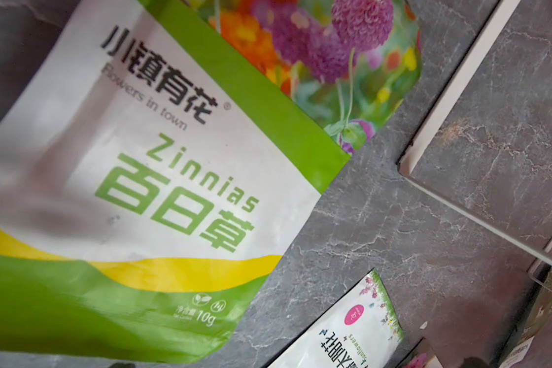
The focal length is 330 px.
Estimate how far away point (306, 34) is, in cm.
11.9
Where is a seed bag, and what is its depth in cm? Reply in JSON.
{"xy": [232, 62], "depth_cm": 10.7}
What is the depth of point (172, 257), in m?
0.13
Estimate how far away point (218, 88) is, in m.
0.11
